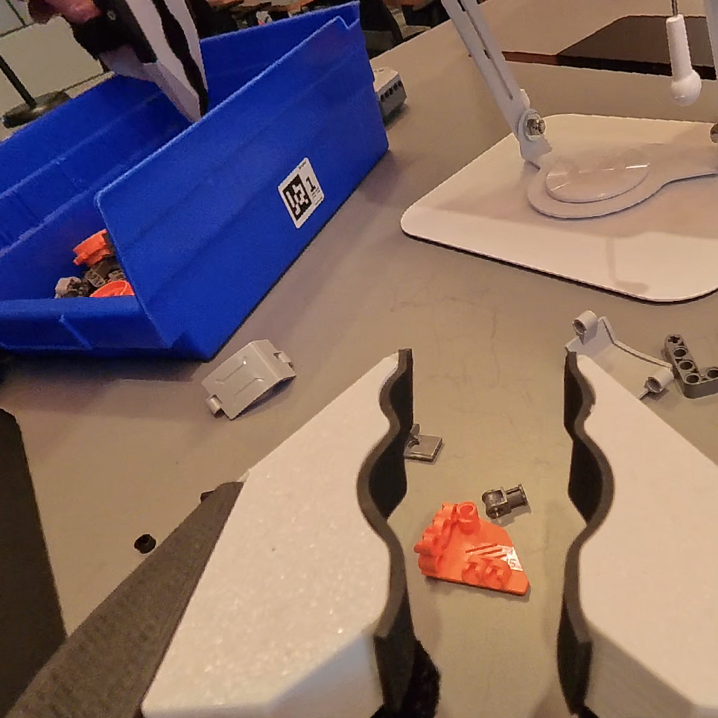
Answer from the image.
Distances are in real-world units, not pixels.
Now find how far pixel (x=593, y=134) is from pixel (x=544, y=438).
about 27.0 cm
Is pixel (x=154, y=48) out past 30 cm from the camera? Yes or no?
yes
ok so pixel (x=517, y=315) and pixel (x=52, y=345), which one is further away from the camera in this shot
pixel (x=52, y=345)
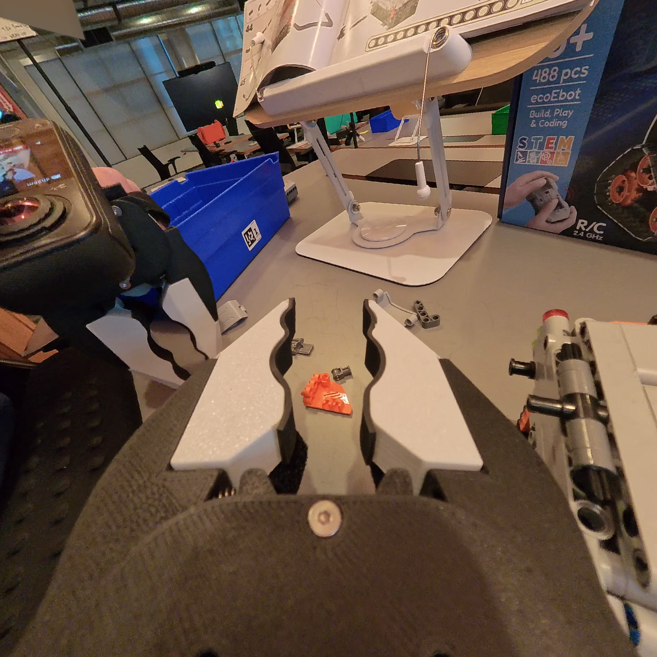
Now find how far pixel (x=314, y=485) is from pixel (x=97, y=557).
about 14.3 cm
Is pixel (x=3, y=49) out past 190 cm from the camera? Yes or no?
yes
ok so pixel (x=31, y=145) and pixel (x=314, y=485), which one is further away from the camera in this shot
pixel (x=314, y=485)
